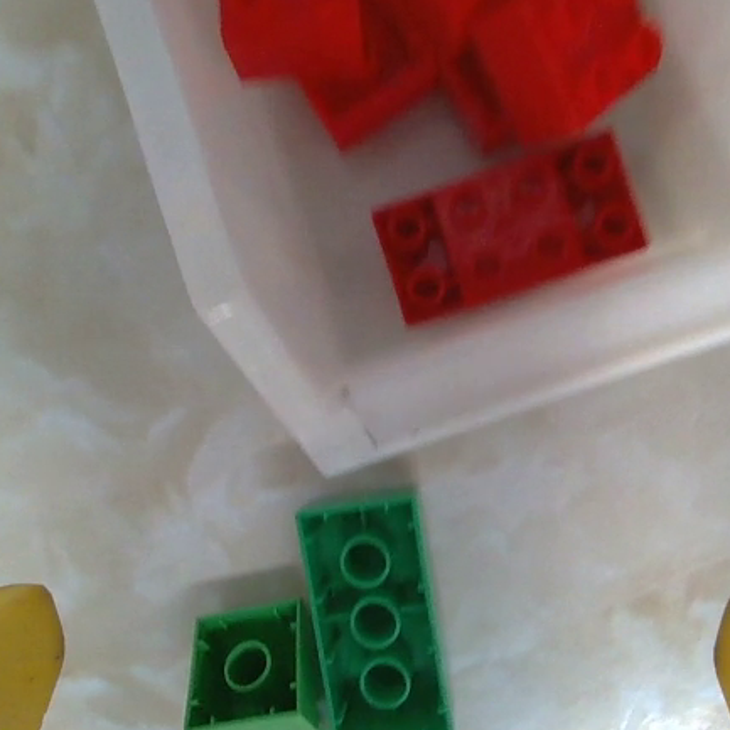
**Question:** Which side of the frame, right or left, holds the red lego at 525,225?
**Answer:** Right.

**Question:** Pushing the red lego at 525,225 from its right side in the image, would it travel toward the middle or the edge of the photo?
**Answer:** The middle.

